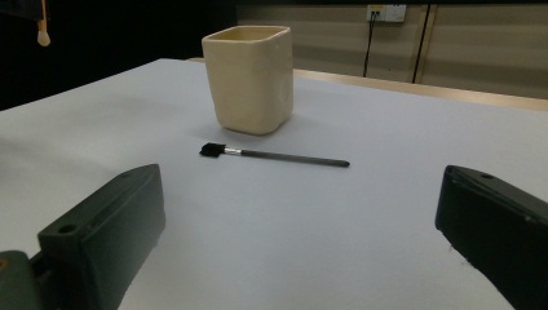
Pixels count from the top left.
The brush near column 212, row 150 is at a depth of 12 inches.
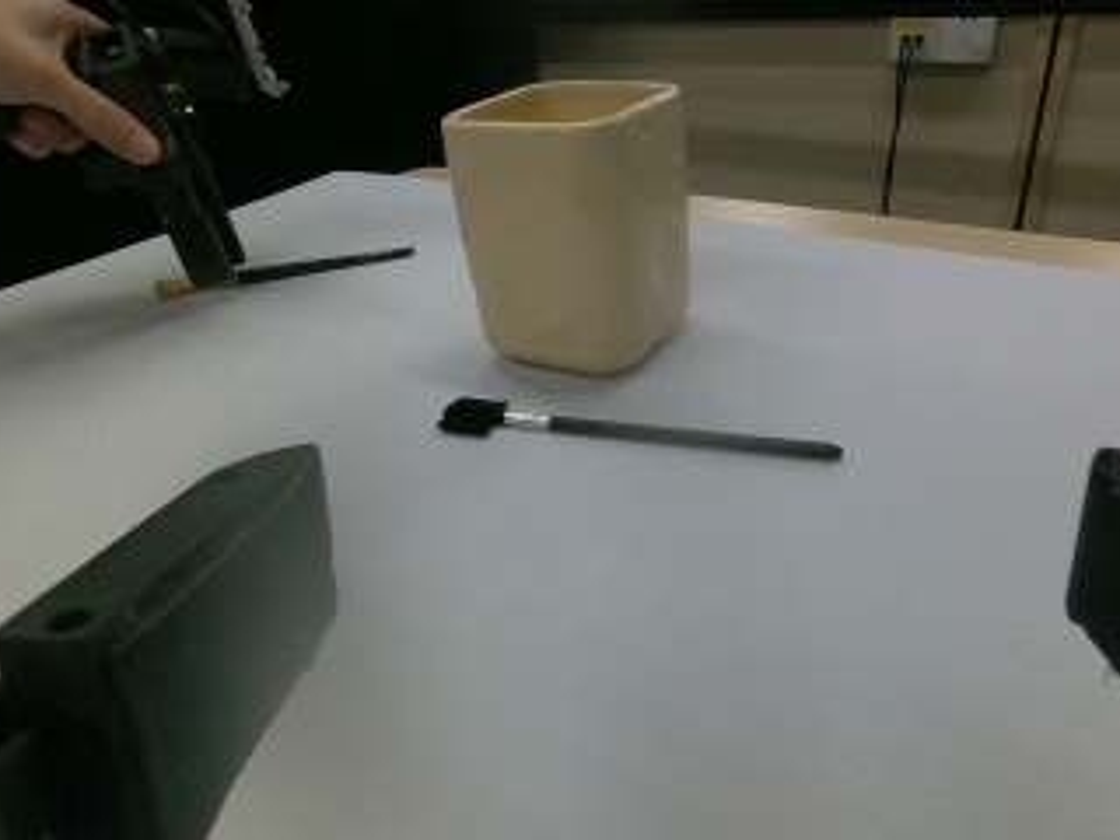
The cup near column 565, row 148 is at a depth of 11 inches.
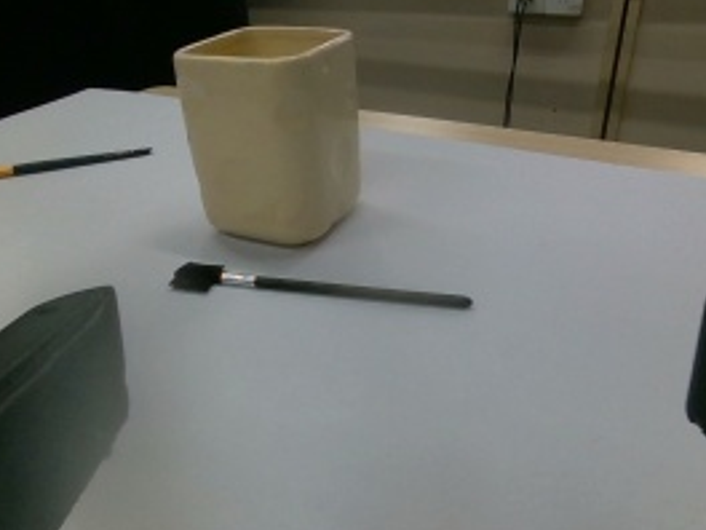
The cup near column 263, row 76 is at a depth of 11 inches.
